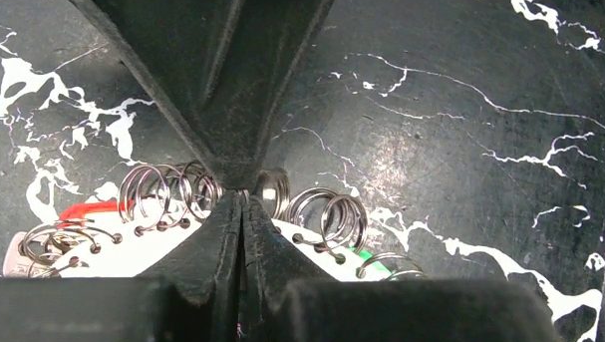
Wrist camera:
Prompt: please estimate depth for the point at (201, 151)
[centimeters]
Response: 12.3 centimeters.

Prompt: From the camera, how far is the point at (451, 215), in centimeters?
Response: 17.2 centimeters.

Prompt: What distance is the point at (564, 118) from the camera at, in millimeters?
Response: 185 millimeters.

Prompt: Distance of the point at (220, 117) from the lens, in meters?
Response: 0.120 meters.

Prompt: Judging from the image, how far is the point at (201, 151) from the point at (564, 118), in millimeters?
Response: 149 millimeters.

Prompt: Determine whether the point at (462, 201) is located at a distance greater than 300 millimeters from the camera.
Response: Nope.

